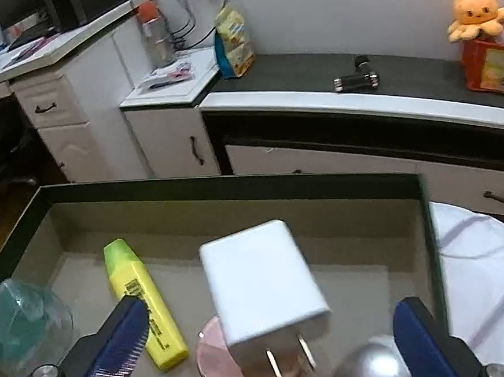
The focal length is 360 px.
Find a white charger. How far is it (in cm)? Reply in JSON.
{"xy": [271, 305], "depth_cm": 12.2}
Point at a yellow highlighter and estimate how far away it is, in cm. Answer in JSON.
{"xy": [126, 271], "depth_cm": 21.6}
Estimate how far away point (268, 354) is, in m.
0.122
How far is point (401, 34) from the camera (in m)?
1.003
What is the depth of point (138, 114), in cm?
108.9
